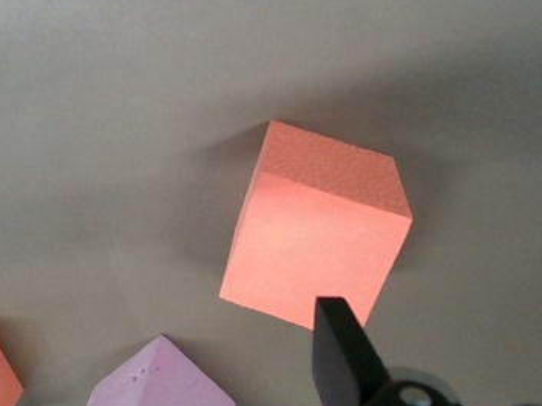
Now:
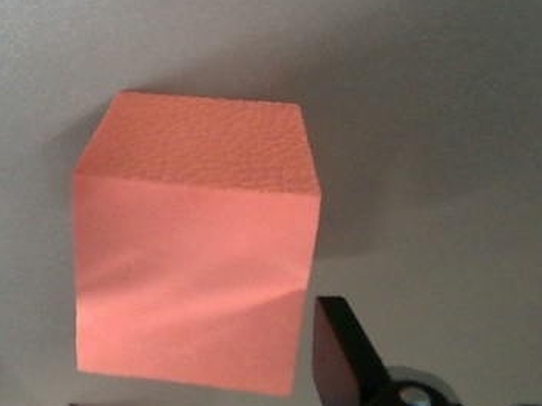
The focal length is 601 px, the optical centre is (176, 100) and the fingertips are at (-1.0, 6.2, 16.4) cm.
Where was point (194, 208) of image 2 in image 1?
[331, 209]
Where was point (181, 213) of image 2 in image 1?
[321, 211]
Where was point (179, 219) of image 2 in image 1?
[319, 215]
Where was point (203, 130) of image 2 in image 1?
[333, 161]
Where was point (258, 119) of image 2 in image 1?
[368, 162]
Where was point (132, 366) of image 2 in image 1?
[257, 302]
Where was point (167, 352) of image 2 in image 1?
[283, 298]
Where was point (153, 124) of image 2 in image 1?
[300, 149]
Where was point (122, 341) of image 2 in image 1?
[256, 284]
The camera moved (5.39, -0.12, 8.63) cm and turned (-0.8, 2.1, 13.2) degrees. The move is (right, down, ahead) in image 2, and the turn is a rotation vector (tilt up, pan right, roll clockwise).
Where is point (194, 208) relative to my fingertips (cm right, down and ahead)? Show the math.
Same point in image 1: (331, 209)
Lens distortion: small
With the camera's turn undone = (331, 209) rotated by (0.8, -2.1, -13.2) degrees = (327, 164)
Shift in x = 327 - 194 = 133 px
Pixels from centre = 327 - 176 = 151 px
Depth = (focal length * move right - pixels from centre * move ahead) / shift = (601 * 5.39 - 151 * 8.63) / 133 = (3239.39 - 1303.13) / 133 = 1936.26 / 133 = 14.6 cm
Right of the camera = (x - centre x) * depth / focal length = (194 - 176) * 14.6 / 601 = 0.4 cm
Down from the camera = (y - centre y) * depth / focal length = (208 - 100) * 14.6 / 601 = 2.6 cm
From the fingertips = (right, down, depth) - fingertips = (0.4, 2.6, 14.6) - (-1.0, 6.2, 16.4) = (1.4, -3.6, -1.8) cm
Would closing now pinch that exact spot? no
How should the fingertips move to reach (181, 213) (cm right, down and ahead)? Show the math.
Same point in image 1: (321, 211)
Lens distortion: small
With the camera's turn undone = (321, 211) rotated by (0.8, -2.1, -13.2) degrees = (318, 168)
Shift in x = 318 - 181 = 137 px
Pixels from centre = 318 - 176 = 142 px
Depth = (focal length * move right - pixels from centre * move ahead) / shift = (601 * 5.39 - 142 * 8.63) / 137 = (3239.39 - 1225.46) / 137 = 2013.93 / 137 = 14.7 cm
Right of the camera = (x - centre x) * depth / focal length = (181 - 176) * 14.7 / 601 = 0.1 cm
Down from the camera = (y - centre y) * depth / focal length = (213 - 100) * 14.7 / 601 = 2.8 cm
From the fingertips = (right, down, depth) - fingertips = (0.1, 2.8, 14.7) - (-1.0, 6.2, 16.4) = (1.1, -3.4, -1.7) cm
Would closing now pinch that exact spot? no
